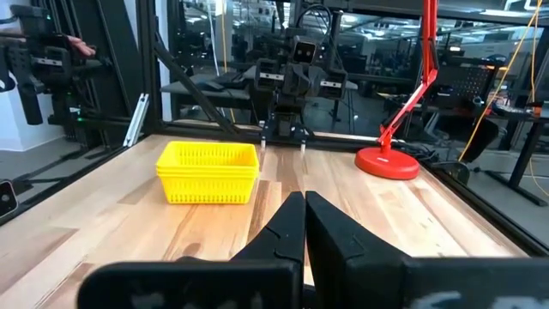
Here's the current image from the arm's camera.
In the comparison between point (63, 254) and point (477, 154), the closer to the camera is point (63, 254).
In the comparison between point (367, 60) and point (229, 148), the closer to the camera is point (229, 148).
In the comparison between point (150, 258) and point (510, 242), the closer to the camera is point (150, 258).
In this image, the depth of point (500, 31) is roughly 3219 millimetres.
